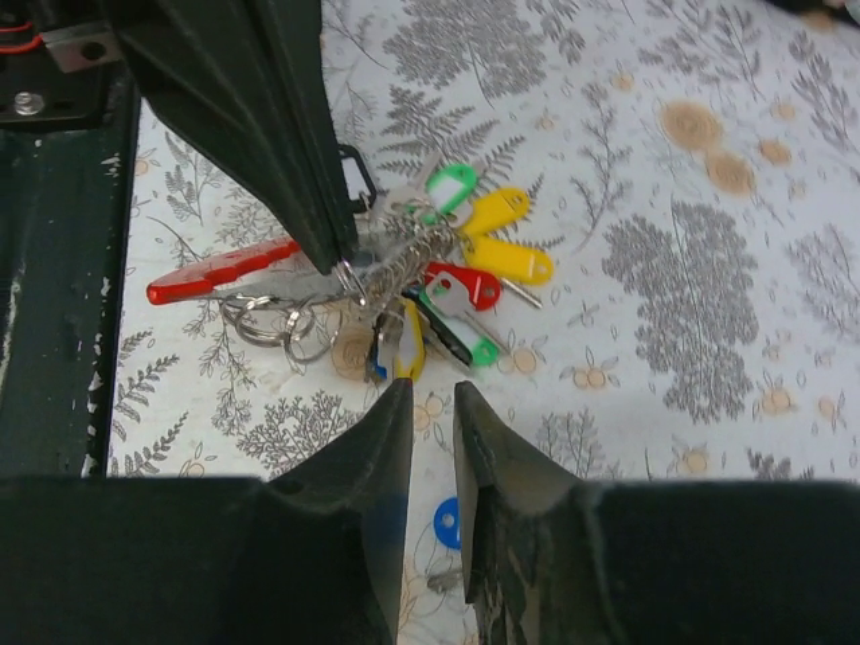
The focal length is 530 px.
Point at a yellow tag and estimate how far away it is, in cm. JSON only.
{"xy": [503, 207], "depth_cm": 29.1}
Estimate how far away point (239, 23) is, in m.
0.111
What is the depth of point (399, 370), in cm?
24.9
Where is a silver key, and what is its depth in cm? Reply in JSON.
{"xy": [446, 292], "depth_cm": 25.8}
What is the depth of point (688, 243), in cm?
29.5
